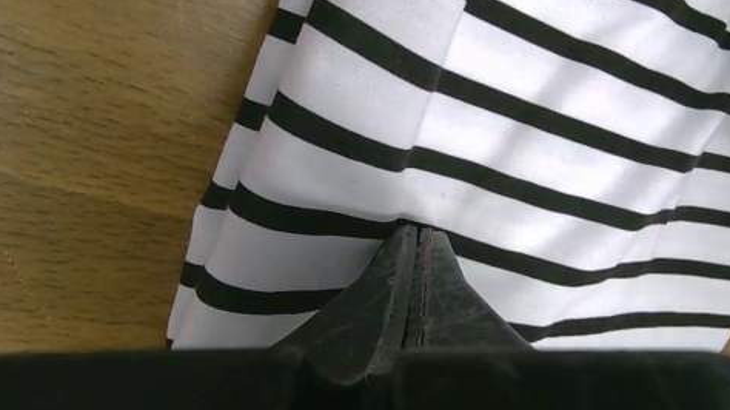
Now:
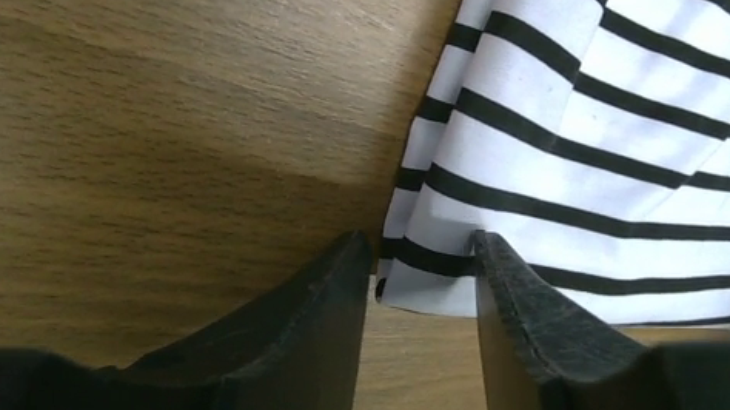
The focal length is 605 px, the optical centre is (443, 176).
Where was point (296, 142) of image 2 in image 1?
[33, 221]
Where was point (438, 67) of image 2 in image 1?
[230, 139]
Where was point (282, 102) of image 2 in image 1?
[8, 175]
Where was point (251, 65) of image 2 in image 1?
out of view
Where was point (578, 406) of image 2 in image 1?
on the gripper
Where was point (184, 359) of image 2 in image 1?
on the gripper
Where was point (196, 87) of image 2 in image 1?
out of view
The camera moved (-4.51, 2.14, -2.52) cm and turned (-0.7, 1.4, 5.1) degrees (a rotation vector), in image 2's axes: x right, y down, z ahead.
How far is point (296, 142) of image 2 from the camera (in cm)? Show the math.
Same point in image 1: (33, 221)
Lens distortion: small
Corrected for the turn = (33, 221) rotated by (0.7, -1.4, -5.1) degrees = (17, 252)
Disparity in x = 17 - 296 = -279 px
Pixels from centre = 17 - 443 = -426 px
Depth = (focal length * move right - pixels from centre * move ahead) / disparity = (605 * (-4.51) - (-426) * (-2.52)) / (-279) = (-2728.55 - 1073.52) / (-279) = -3802.07 / (-279) = 13.6 cm
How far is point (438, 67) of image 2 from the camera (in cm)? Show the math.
Same point in image 1: (230, 139)
Lens distortion: small
Corrected for the turn = (230, 139) rotated by (0.7, -1.4, -5.1) degrees = (210, 151)
Disparity in x = 210 - 438 = -228 px
Pixels from centre = 210 - 443 = -233 px
Depth = (focal length * move right - pixels from centre * move ahead) / disparity = (605 * (-4.51) - (-233) * (-2.52)) / (-228) = (-2728.55 - 587.16) / (-228) = -3315.71 / (-228) = 14.5 cm
